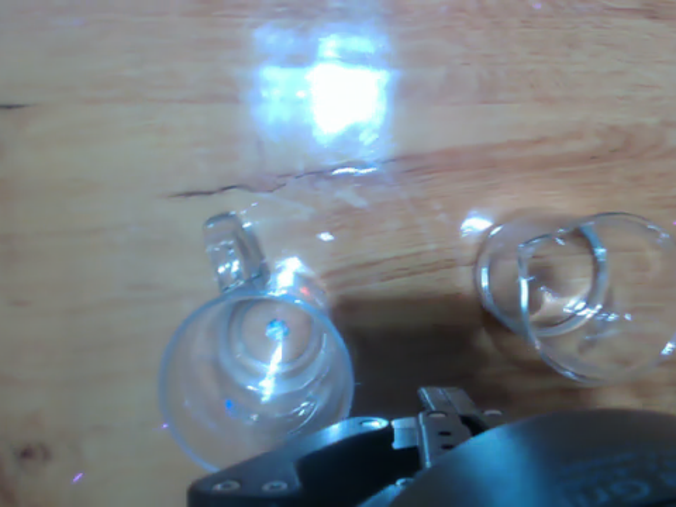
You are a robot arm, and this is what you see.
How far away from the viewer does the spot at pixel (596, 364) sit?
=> 43 centimeters.
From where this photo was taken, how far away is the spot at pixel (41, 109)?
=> 41 centimeters.
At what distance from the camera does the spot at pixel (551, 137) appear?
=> 42 centimeters.
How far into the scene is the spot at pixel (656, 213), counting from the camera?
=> 42 centimeters.
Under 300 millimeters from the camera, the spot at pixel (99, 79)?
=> Nope.
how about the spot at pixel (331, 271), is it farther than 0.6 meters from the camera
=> Nope.
